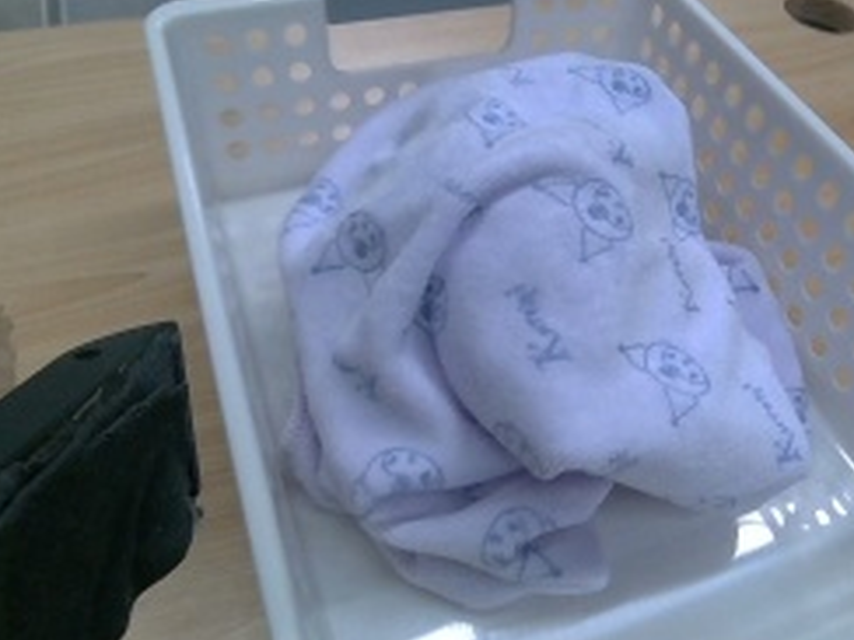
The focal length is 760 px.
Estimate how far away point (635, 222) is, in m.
0.223
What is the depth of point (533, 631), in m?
0.225
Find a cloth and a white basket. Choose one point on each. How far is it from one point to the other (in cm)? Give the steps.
Cloth: pixel (547, 361), depth ≈ 19.7 cm
White basket: pixel (813, 638), depth ≈ 23.1 cm
Difference across the image ≈ 12.0 cm
Depth difference = 23.1 − 19.7 = 3.4 cm
Total distance = √(difference across the image² + depth difference²) = √(12.0² + 3.4²) = 12.5 cm
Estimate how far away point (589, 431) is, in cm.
19.1
